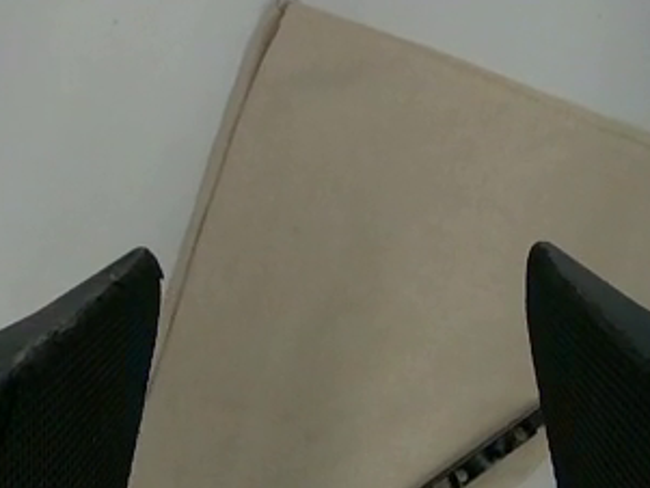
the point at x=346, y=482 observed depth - 49.9 cm.
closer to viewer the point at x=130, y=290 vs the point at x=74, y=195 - The point at x=130, y=290.
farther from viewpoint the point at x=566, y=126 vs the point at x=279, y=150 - The point at x=566, y=126.
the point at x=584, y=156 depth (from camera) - 59.3 cm.
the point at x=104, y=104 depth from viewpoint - 48.0 cm.
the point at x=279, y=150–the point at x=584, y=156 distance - 22.6 cm.
